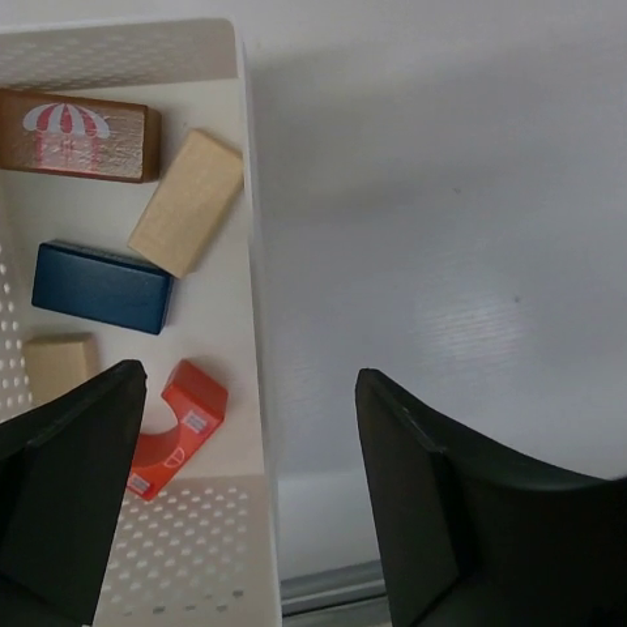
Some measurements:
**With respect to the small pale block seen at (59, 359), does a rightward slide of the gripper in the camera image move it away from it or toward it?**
away from it

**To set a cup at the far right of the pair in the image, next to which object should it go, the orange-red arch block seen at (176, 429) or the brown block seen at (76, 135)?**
the orange-red arch block

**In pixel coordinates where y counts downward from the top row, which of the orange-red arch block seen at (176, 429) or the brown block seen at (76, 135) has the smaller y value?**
the brown block

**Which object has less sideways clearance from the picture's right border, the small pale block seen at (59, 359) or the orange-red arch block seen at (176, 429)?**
the orange-red arch block

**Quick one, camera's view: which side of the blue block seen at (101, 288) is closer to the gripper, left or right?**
right

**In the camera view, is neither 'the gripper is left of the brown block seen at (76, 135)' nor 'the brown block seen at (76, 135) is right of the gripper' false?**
no

